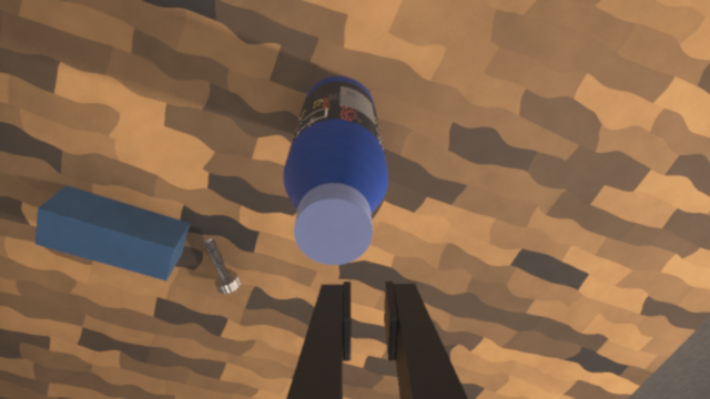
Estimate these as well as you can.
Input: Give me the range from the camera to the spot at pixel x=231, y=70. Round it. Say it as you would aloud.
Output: Twenty-nine centimetres
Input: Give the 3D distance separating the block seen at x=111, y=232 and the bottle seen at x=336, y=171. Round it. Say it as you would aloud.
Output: Twenty-one centimetres
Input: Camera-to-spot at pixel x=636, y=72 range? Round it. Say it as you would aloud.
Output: Thirty centimetres
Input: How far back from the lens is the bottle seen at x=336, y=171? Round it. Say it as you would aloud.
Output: Eighteen centimetres
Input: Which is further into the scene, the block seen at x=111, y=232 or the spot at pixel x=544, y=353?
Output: The spot at pixel x=544, y=353
